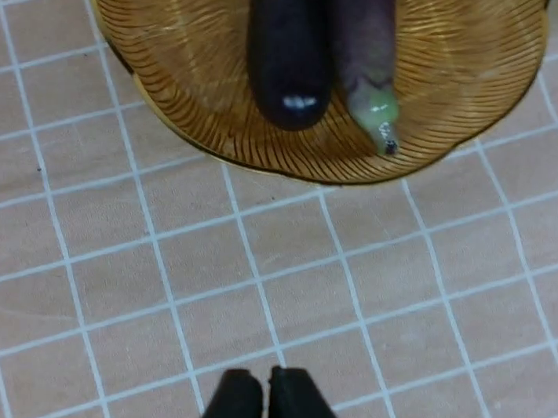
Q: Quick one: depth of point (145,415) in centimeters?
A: About 36.1 centimeters from the camera.
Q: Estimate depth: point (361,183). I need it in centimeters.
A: 36.9 centimeters or so.
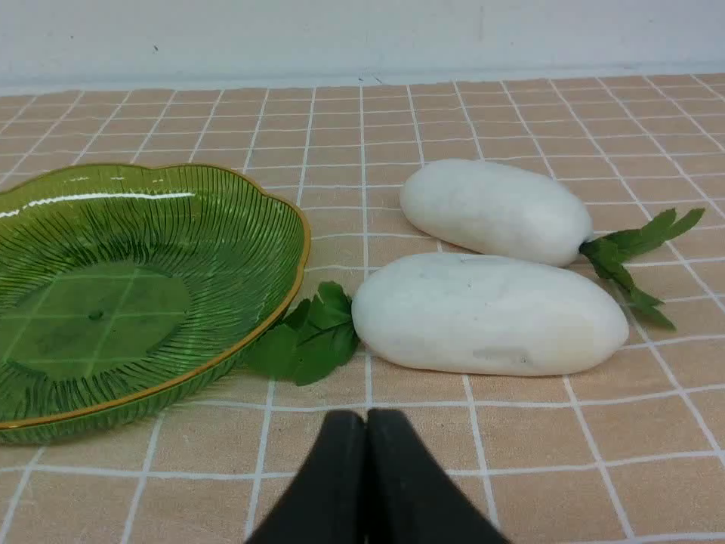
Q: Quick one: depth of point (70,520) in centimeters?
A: About 27.4 centimeters from the camera.
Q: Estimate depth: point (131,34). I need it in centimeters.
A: 71.8 centimeters or so.
